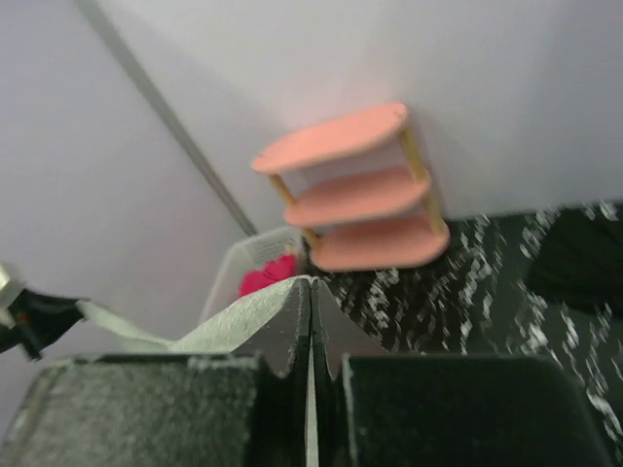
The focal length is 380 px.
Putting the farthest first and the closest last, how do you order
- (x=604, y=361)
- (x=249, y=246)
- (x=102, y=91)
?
1. (x=249, y=246)
2. (x=102, y=91)
3. (x=604, y=361)

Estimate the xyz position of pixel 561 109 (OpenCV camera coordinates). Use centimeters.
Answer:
(47.7, -24.9, 73.1)

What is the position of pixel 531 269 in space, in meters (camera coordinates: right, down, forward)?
(0.436, 0.065, 0.762)

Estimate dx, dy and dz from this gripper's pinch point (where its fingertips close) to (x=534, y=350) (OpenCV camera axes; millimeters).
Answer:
(386, 179, 512)

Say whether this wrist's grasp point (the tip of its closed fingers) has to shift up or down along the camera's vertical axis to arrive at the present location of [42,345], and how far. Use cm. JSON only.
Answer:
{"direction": "down", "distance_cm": 12.9}

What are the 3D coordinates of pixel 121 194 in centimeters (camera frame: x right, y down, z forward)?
(-49.6, -11.1, 96.7)

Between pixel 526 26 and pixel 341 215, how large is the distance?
0.503m

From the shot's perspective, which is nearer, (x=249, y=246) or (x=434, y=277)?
(x=434, y=277)

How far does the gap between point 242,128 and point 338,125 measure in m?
0.311

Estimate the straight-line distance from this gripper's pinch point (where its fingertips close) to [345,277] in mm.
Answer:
882

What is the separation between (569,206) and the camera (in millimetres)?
862

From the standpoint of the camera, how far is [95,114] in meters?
0.926

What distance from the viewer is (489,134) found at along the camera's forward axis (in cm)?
81.8

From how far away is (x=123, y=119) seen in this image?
98.1 centimetres

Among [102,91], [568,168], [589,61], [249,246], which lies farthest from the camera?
[249,246]

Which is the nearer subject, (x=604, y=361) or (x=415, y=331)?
(x=604, y=361)

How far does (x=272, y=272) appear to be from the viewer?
964mm

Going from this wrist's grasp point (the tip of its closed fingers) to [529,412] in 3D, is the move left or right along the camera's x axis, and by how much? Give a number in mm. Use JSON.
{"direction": "right", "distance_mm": 19}

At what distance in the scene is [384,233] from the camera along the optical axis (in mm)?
1046

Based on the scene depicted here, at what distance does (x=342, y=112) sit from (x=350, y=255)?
1.224 ft

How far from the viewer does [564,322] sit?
2.212 ft

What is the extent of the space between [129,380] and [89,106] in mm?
1081

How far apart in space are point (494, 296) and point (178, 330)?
82.6 centimetres

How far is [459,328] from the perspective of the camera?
75.9 centimetres

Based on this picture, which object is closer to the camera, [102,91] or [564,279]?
[564,279]

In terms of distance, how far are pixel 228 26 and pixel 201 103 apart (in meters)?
0.238

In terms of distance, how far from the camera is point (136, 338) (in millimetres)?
557
